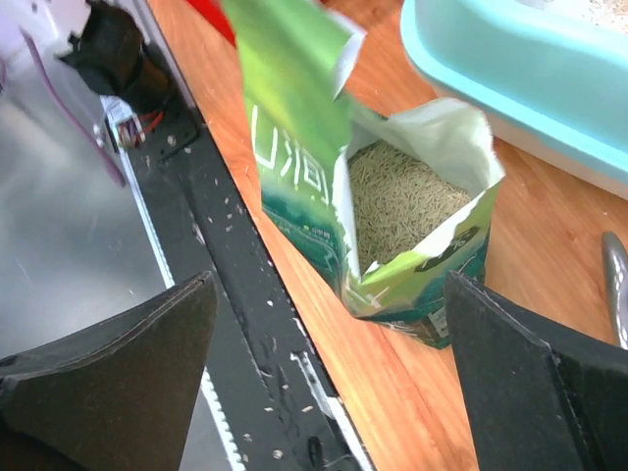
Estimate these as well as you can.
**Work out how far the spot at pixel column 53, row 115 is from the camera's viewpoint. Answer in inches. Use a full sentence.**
From where the picture was taken, the spot at pixel column 53, row 115 is about 26.5 inches away.

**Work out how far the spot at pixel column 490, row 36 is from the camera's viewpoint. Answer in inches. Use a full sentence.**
From where the picture was taken, the spot at pixel column 490, row 36 is about 11.5 inches away.

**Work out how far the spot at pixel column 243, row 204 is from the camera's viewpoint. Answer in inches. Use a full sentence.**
From where the picture was taken, the spot at pixel column 243, row 204 is about 19.9 inches away.

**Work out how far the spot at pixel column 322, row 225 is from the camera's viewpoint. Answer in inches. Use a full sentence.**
From where the picture was taken, the spot at pixel column 322, row 225 is about 11.8 inches away.

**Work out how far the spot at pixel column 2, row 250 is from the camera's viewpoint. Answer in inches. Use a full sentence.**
From where the picture was taken, the spot at pixel column 2, row 250 is about 24.9 inches away.

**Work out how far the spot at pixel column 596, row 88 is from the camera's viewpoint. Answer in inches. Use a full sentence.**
From where the picture was taken, the spot at pixel column 596, row 88 is about 10.4 inches away.

